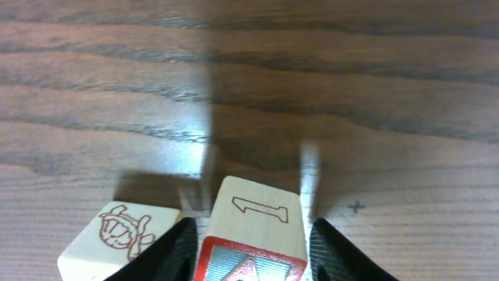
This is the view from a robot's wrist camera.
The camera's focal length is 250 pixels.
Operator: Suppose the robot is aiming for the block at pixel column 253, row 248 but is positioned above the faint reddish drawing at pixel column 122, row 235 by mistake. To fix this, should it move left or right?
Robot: right
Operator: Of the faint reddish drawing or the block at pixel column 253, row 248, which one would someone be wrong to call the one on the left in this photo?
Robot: the block
